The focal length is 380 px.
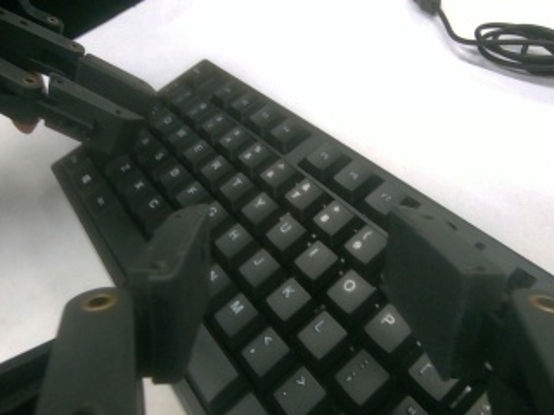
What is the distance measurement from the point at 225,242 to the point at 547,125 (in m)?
0.17

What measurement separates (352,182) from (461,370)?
0.11 m

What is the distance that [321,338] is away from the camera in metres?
0.14

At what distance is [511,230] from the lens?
0.17 m

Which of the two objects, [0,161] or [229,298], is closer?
[229,298]

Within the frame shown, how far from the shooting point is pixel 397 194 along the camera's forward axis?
16.2 cm

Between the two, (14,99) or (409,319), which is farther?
(14,99)

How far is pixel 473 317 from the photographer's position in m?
0.07

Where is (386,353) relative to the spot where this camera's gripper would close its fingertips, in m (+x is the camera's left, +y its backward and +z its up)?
(-0.032, -0.015, -0.043)

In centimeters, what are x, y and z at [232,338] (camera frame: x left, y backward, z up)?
(1.7, -14.2, -5.0)

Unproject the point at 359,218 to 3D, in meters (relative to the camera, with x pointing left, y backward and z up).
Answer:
(-0.035, -0.163, -0.005)

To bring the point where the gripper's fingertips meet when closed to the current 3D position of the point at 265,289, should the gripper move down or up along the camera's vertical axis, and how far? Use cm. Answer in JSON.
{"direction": "down", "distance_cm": 2.7}

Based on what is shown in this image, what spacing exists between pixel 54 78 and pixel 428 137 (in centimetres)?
19.0

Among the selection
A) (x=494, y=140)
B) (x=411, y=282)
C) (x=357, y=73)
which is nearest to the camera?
(x=411, y=282)

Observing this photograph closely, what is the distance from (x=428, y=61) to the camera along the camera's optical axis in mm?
246

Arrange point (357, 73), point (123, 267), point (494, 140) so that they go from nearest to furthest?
point (123, 267), point (494, 140), point (357, 73)

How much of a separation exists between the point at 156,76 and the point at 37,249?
16.1 centimetres

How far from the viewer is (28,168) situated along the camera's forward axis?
0.26 metres

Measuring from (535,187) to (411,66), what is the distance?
0.367 feet

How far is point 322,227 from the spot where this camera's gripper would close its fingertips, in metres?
0.05

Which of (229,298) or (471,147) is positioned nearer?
(229,298)

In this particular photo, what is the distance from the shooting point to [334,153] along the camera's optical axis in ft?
0.60

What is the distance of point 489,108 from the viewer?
0.695 ft

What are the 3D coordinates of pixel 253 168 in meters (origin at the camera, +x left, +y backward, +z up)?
(0.012, -0.190, 0.020)

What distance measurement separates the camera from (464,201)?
18.1 cm

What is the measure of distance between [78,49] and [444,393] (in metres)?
0.22

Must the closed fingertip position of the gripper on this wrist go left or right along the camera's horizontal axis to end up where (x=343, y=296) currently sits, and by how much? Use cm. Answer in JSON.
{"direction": "right", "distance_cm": 2.0}
